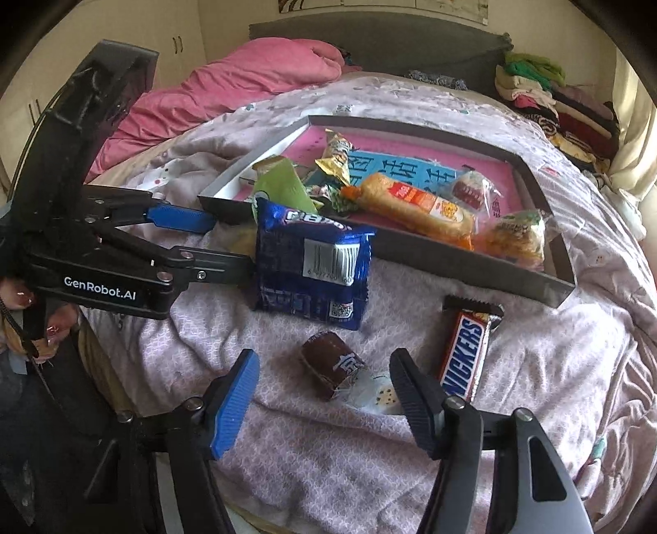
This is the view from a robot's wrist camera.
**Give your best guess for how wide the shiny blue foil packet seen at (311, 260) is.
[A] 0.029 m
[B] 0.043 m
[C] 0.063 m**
[C]

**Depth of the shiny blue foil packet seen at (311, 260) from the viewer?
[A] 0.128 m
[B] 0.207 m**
[A]

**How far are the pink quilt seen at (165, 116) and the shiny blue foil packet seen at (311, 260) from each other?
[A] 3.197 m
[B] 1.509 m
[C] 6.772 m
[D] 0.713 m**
[D]

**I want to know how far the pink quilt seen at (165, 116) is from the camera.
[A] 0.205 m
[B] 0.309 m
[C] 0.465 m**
[C]

